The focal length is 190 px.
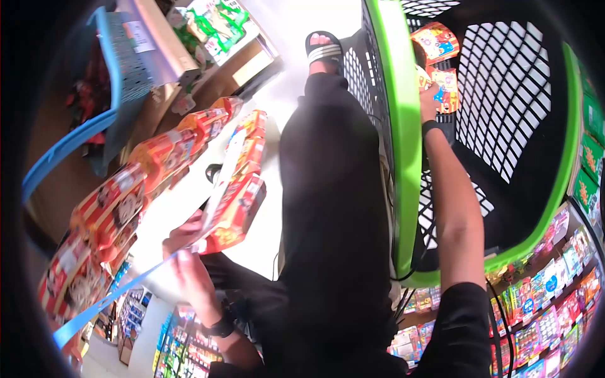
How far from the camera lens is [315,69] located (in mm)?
469

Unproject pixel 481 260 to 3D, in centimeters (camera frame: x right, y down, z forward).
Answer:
(19.6, 7.6, 16.8)

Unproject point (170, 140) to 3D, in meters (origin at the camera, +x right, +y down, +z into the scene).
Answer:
(-0.239, -0.091, 0.228)

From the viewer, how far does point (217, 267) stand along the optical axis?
1.498 ft

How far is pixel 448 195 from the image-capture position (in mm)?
230

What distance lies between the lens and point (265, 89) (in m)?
0.589

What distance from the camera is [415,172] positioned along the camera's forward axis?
0.537ft

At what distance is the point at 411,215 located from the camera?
19.7cm

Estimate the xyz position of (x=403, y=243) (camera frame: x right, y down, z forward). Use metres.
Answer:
(0.103, 0.057, 0.223)

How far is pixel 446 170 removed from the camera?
24.4cm

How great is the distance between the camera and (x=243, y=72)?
1.440ft

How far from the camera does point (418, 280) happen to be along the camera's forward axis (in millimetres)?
267
